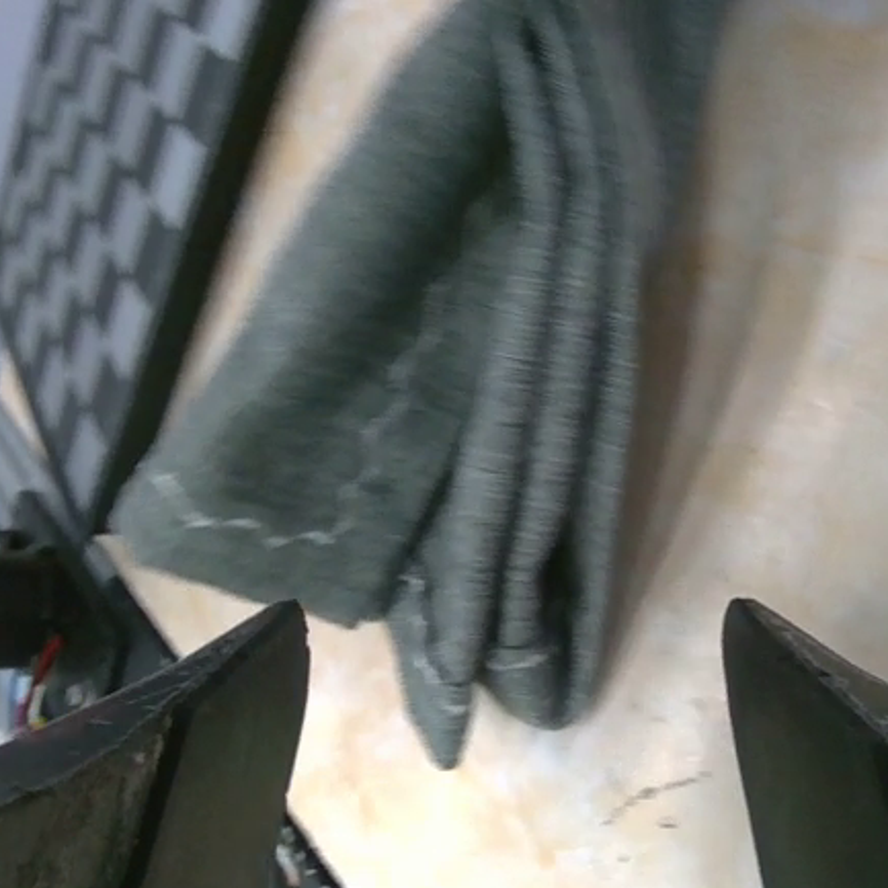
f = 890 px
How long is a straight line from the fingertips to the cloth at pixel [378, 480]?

81 mm

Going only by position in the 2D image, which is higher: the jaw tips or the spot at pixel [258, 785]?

the jaw tips

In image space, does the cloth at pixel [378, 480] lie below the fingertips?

no

